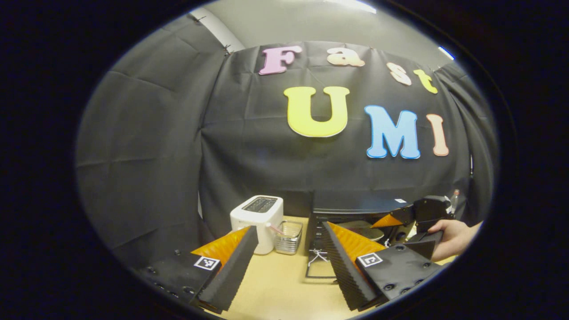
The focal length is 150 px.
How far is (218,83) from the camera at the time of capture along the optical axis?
29.88 inches

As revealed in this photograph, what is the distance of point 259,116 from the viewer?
727 mm

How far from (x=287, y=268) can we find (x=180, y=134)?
0.80 meters

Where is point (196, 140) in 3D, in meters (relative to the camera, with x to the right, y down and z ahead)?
(-0.496, -0.144, 0.682)

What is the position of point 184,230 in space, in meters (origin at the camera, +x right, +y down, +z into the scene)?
(-0.525, 0.399, 0.526)

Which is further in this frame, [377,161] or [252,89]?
[252,89]

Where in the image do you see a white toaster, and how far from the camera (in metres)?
(257,218), 0.356 metres

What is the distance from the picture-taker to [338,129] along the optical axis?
25.20 inches

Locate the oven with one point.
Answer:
(356, 209)

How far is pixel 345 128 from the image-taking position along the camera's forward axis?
64.7 cm

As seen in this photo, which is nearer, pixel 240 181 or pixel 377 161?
pixel 377 161

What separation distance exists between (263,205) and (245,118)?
0.55 metres

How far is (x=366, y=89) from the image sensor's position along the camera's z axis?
61.9cm

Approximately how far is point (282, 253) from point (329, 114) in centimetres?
73.0

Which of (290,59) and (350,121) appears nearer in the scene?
(350,121)

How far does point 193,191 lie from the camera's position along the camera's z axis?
636mm

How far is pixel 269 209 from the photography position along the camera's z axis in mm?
420

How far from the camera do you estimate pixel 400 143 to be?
0.57 m

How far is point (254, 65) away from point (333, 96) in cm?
62.6

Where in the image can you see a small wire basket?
[288,238]
